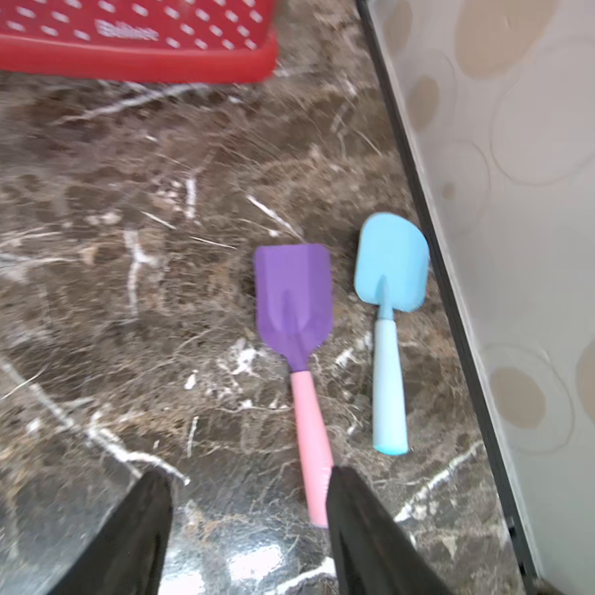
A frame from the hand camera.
Hauling the purple shovel seen at (292, 269) over to the outer pale-blue shovel seen at (391, 275), which side of the purple shovel seen at (292, 269) is the trailing side, left or right? Left
Scanning the photo from left to right, which object comes up first: the outer pale-blue shovel seen at (391, 275) or the purple shovel seen at (292, 269)? The purple shovel
